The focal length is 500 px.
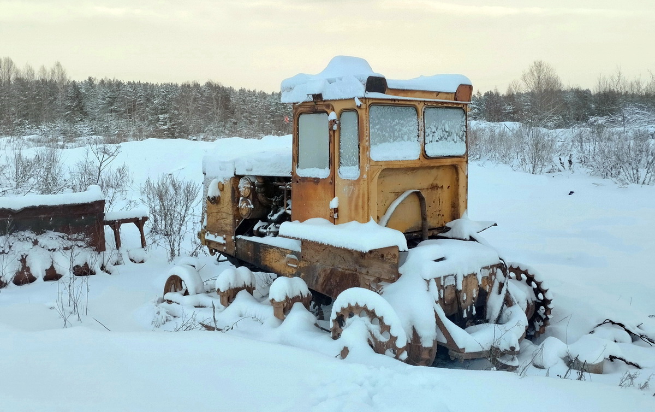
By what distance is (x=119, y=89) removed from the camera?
44.1m

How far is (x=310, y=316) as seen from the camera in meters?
4.33

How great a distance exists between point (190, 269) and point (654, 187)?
35.5 ft

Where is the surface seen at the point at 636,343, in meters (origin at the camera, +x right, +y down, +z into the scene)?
(2.81, 1.25, 4.52)

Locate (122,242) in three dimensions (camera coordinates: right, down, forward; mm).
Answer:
(-3368, 605, 8156)

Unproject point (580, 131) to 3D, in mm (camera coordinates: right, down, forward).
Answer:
(9932, -2903, 19484)

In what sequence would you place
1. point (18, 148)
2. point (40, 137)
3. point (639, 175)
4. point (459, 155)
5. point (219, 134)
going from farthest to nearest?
point (219, 134), point (40, 137), point (18, 148), point (639, 175), point (459, 155)

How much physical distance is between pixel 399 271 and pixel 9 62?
55.7 meters

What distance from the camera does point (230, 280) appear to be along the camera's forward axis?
16.1 feet

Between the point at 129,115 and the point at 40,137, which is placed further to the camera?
the point at 129,115

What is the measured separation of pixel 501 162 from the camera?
62.6 ft

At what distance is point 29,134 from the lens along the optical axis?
31047 mm

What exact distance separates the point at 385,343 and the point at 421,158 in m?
1.73

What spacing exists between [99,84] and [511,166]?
42.8 meters

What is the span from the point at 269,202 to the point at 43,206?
9.45ft

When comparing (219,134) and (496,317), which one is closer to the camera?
(496,317)

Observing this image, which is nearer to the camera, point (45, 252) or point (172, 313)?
point (172, 313)

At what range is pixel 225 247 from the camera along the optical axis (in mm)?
5852

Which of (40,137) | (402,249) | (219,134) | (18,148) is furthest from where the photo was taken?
(219,134)

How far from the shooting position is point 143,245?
24.6 ft

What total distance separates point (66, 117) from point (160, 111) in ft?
25.1

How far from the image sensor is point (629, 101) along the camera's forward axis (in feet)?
97.4

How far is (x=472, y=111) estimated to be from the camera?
42469mm
